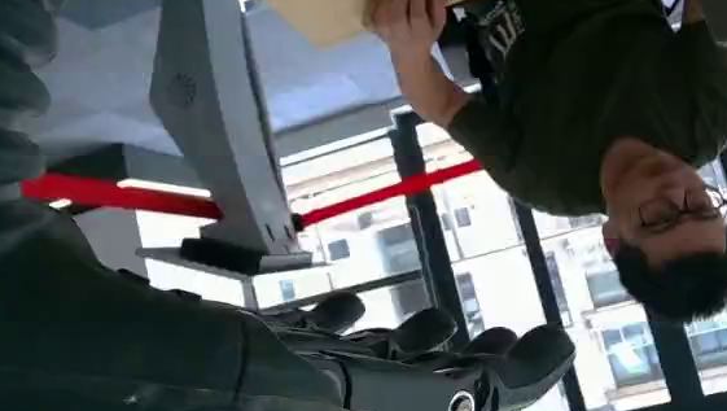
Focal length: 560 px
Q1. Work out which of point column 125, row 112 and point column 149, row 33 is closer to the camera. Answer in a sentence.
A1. Point column 149, row 33 is nearer the lens.

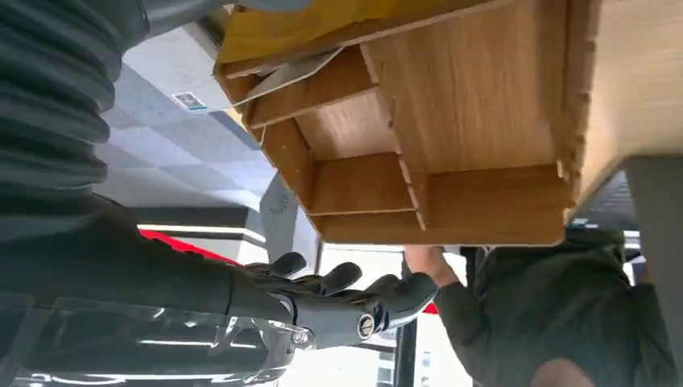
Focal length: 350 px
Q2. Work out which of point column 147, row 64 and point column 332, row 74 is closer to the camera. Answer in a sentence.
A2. Point column 332, row 74 is nearer the lens.

